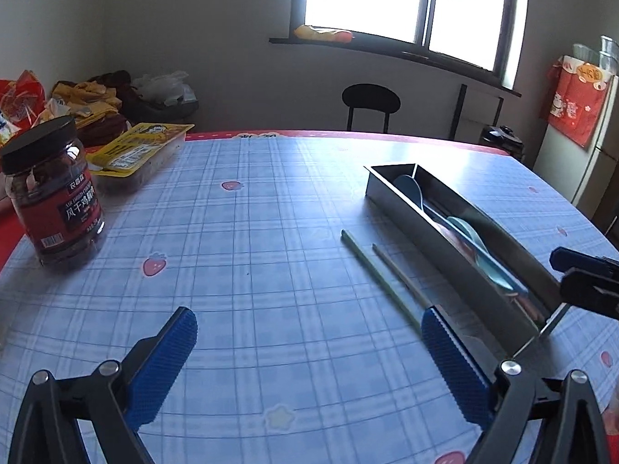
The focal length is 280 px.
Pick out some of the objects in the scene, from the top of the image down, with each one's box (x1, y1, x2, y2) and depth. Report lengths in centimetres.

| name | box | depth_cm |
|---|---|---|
| white plastic bag | [133, 71, 197, 106] | 81.9 |
| black chair | [342, 83, 401, 134] | 104.6 |
| yellow food package | [86, 123, 194, 178] | 31.4 |
| gray metal tray | [366, 164, 567, 356] | 17.8 |
| blue spoon | [393, 175, 424, 210] | 35.3 |
| green chopstick | [341, 229, 421, 334] | 29.1 |

